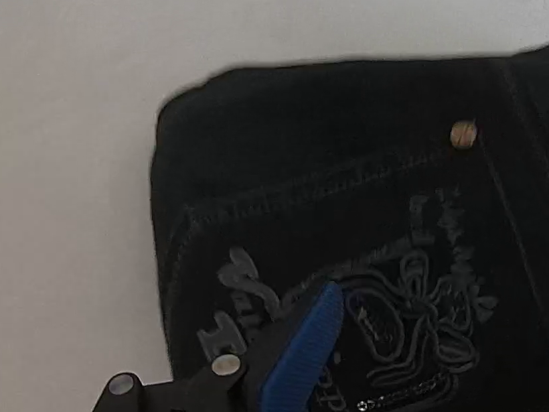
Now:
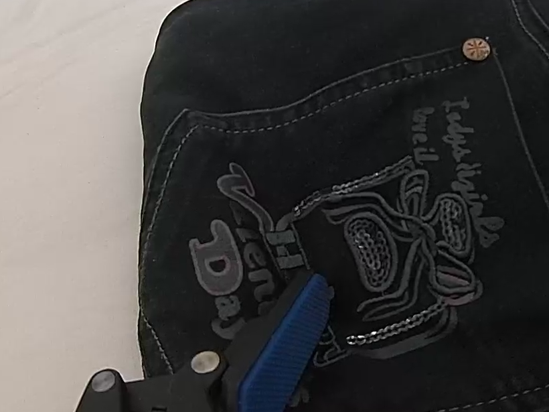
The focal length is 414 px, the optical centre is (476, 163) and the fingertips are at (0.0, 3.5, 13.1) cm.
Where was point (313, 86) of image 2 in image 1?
[309, 171]
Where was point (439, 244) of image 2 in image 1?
[442, 320]
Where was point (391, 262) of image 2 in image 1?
[398, 335]
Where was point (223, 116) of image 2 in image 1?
[225, 201]
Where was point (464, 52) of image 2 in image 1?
[451, 141]
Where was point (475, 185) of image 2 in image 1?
[472, 268]
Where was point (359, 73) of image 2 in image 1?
[352, 162]
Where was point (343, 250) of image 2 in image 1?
[348, 321]
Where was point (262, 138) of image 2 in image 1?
[263, 223]
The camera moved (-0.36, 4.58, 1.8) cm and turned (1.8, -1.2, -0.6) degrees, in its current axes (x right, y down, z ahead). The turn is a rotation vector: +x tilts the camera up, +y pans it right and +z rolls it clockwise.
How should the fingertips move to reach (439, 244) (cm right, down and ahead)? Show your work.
In image 1: (442, 320)
Lens distortion: too large to triangulate
Depth ≈ 12.8 cm
Right of the camera = (x - centre x) · depth / focal length = (439 - 476) · 12.8 / 414 = -1.1 cm
Down from the camera = (y - centre y) · depth / focal length = (244 - 163) · 12.8 / 414 = 2.5 cm
From the fingertips = (right, down, depth) - fingertips = (-1.1, 2.5, 12.8) - (0.0, 3.5, 13.1) = (-1.1, -1.0, -0.3) cm
Is that point where the fingertips would close? yes
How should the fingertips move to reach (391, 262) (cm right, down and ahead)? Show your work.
In image 1: (398, 335)
Lens distortion: too large to triangulate
Depth ≈ 12.3 cm
Right of the camera = (x - centre x) · depth / focal length = (391 - 476) · 12.3 / 414 = -2.5 cm
Down from the camera = (y - centre y) · depth / focal length = (262 - 163) · 12.3 / 414 = 2.9 cm
From the fingertips = (right, down, depth) - fingertips = (-2.5, 2.9, 12.3) - (0.0, 3.5, 13.1) = (-2.5, -0.6, -0.8) cm
Is that point where the fingertips would close? maybe
